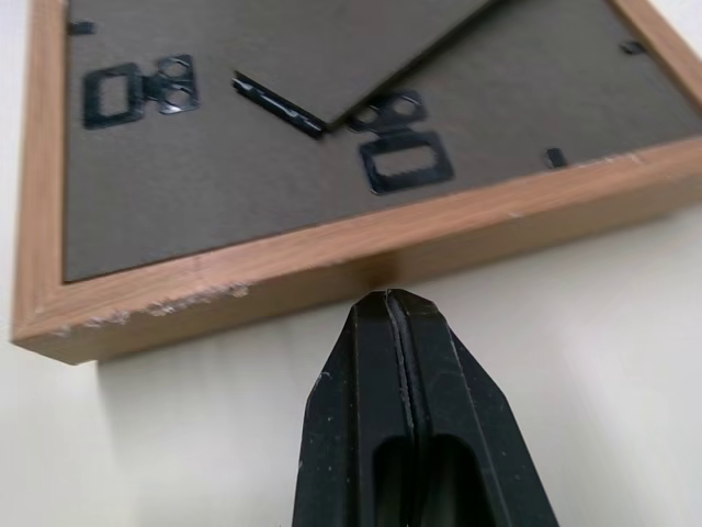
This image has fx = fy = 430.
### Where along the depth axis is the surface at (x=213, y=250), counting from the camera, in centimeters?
8 centimeters

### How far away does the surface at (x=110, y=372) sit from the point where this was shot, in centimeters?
10 centimeters

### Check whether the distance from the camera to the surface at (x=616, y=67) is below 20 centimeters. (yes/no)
Yes

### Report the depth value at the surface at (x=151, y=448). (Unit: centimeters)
9 centimeters

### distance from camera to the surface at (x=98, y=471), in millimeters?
91 millimeters

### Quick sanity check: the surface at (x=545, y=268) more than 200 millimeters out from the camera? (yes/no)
No

